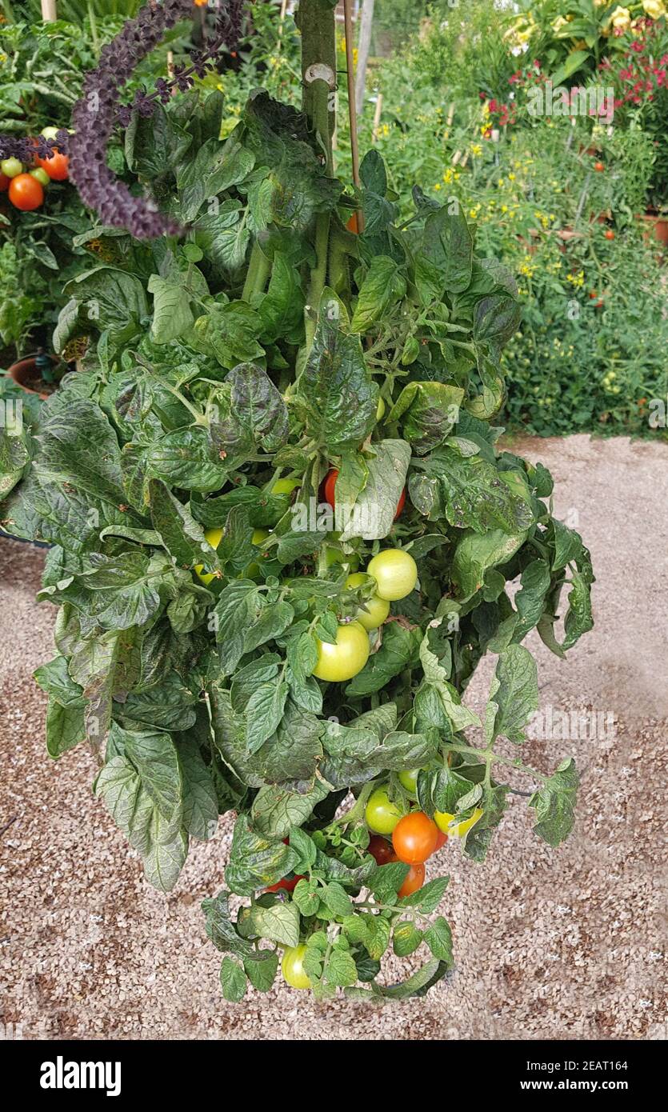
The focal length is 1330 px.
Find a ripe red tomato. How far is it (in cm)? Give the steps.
Location: (331, 490)
Edges: (322, 484), (404, 505)
Apparent size = sqrt((404 - 322)^2 + (505 - 484)^2) = 85 px
Actual size ≈ 5.5 cm
Distance = focal length * actual size / apparent size = 1330 * 5.5 / 85 = 86.1 cm
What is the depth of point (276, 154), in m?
0.839
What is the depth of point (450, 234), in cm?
90.0
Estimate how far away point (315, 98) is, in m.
0.849
